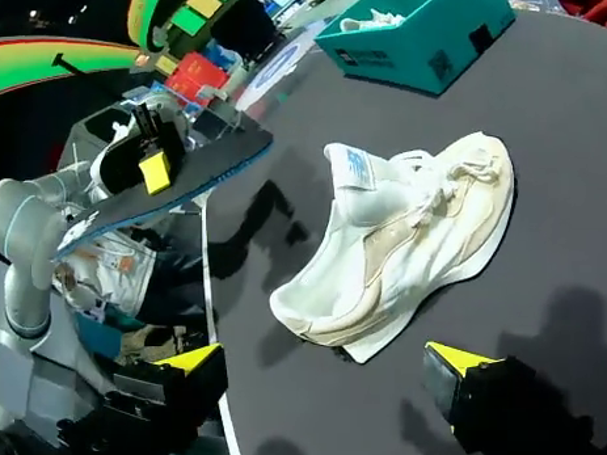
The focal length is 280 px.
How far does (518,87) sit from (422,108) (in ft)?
0.547

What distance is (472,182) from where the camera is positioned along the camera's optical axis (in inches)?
8.54

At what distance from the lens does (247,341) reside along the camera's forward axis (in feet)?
1.472

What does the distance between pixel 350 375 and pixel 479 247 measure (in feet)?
0.645

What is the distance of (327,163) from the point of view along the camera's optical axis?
0.518m

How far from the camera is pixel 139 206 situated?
205mm

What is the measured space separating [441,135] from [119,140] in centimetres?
42.0

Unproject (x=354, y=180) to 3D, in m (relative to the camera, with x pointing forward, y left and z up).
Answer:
(0.188, -0.035, 0.033)

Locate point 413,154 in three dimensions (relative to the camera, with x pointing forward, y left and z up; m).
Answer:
(0.228, -0.096, 0.067)

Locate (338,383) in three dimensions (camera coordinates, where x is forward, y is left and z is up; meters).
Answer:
(0.285, -0.039, -0.181)

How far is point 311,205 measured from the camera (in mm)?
491

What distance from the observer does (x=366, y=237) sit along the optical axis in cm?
20.7

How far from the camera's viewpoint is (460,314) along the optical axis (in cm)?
22.6

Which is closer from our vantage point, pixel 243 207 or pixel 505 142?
pixel 505 142

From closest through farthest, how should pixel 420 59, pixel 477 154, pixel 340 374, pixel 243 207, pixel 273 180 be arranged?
pixel 477 154
pixel 340 374
pixel 420 59
pixel 273 180
pixel 243 207

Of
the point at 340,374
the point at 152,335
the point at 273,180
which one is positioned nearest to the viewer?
the point at 340,374

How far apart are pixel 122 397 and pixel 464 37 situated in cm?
55.1

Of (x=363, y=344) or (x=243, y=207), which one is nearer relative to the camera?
(x=363, y=344)

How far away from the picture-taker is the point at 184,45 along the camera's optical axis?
5.428 meters

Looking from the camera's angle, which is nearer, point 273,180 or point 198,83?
point 273,180

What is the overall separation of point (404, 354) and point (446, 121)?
323mm

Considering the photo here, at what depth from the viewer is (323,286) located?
27.2 centimetres

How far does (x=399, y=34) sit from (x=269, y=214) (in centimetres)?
42.6
